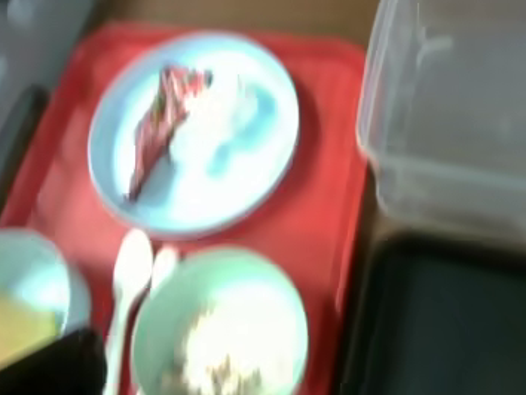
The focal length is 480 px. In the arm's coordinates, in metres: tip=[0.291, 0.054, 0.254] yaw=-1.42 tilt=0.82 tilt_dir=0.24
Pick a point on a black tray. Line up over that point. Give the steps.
Black tray: pixel (489, 340)
Spot straight below the gripper: (373, 364)
Error right in the picture ~ 0.081 m
Error up in the picture ~ 0.015 m
Picture right, in the arm's axes = (cos(yaw), sin(yaw)) = (cos(-1.42), sin(-1.42)) = (0.150, -0.989)
Picture up, in the arm's axes = (-sin(yaw), cos(yaw)) = (0.989, 0.150)
Move = error right * picture right + error up * picture up = 0.081 * (0.150, -0.989) + 0.015 * (0.989, 0.150) = (0.027, -0.078) m
Target = tip + move = (0.291, 0.054) + (0.027, -0.078) = (0.318, -0.024) m
Length of the move = sqrt(0.027**2 + (-0.078)**2) = 0.083 m
Lined up before moving (within 0.02 m)? 0.083 >= 0.02, so no
